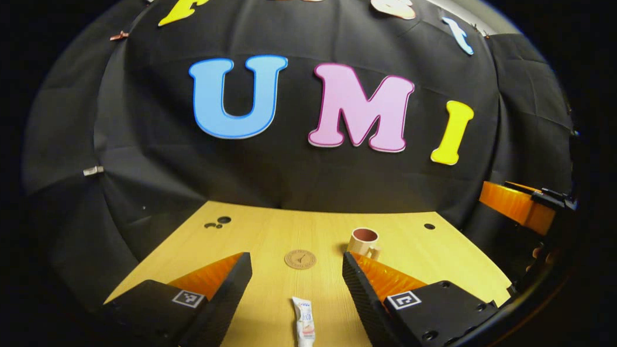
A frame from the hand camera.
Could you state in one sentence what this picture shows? The picture shows a gripper's view of a wooden table with a mug, a round coaster and a slender white item, set before a black backdrop with colourful letters.
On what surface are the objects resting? A light wooden table
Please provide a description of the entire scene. A light wooden table holds a mug, a round brown coaster and a slender white item with coloured markings. Behind it hangs a black fabric backdrop decorated with large colourful letters, including a blue U, a pink M and a yellow I. Black and orange gripper fingers bearing square printed markers extend into the view from below.
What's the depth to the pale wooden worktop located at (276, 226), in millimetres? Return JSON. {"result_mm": 620}
